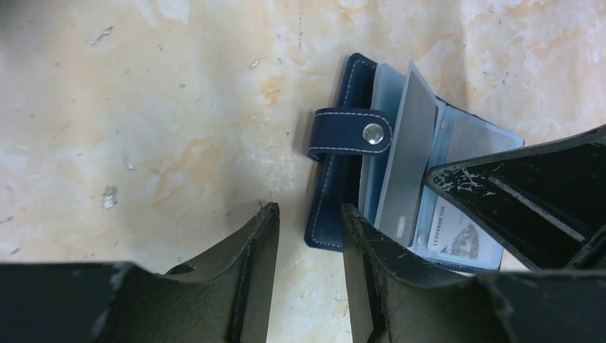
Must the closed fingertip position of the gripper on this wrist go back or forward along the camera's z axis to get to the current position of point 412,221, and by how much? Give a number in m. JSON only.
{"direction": "forward", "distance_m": 0.029}

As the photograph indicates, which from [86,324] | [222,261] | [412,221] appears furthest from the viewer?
[412,221]

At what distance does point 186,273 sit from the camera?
0.07 meters

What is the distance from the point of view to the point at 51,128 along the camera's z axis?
11.6 centimetres

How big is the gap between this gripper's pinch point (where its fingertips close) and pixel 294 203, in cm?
1.3

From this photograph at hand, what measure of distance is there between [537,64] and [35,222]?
1.080 ft

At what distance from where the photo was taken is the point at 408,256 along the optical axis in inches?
3.31

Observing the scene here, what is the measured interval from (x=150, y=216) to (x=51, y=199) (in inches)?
1.39

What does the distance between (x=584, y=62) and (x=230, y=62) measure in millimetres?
312

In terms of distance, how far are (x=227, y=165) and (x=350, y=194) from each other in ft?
0.21

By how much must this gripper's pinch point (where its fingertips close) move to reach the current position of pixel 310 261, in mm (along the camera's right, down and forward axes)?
(1, 28, 16)

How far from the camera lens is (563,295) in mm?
31

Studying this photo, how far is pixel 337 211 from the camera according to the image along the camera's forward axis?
0.521 ft

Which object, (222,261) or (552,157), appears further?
(552,157)

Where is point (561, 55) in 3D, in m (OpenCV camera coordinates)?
(0.212, -0.097, 0.255)

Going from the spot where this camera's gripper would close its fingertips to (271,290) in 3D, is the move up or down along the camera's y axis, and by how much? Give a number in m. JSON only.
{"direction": "down", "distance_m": 0.027}

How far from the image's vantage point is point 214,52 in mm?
140

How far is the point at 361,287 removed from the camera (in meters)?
0.09

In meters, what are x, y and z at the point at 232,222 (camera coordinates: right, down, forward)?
(-0.036, 0.024, 0.147)

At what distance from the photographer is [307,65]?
0.523 ft

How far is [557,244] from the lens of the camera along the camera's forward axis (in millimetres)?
137

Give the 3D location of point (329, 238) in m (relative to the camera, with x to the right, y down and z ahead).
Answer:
(0.011, 0.034, 0.159)

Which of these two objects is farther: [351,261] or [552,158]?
[552,158]

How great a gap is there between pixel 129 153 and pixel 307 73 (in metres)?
0.09

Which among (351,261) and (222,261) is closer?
(222,261)

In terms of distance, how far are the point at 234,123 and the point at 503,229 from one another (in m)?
0.14

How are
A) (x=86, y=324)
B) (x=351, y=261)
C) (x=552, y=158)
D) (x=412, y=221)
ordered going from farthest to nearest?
(x=412, y=221)
(x=552, y=158)
(x=351, y=261)
(x=86, y=324)
